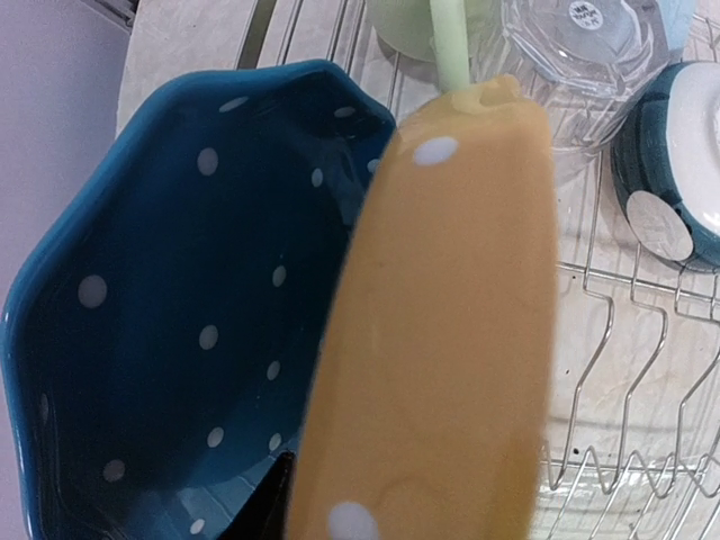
Which is at a greater distance from the camera, the point at (161, 393) or the point at (675, 218)?
point at (675, 218)

10 centimetres — is the point at (187, 151) closer than that to the camera? Write 1 for yes and 0 for no.
1

What's the depth of the point at (299, 208) in this frame, in centimetres? Roughly is fine. Digits only.
13

How far away from the viewer does the point at (213, 405) sit, in centimetres? Roughly is fine. Digits only.
11

Which of the point at (164, 367) or the point at (645, 154) is the shorter distance from the camera?
point at (164, 367)

Now find how far the point at (299, 208) is from the point at (161, 393). Use centimetres. Roughly is fine. Digits only.
7

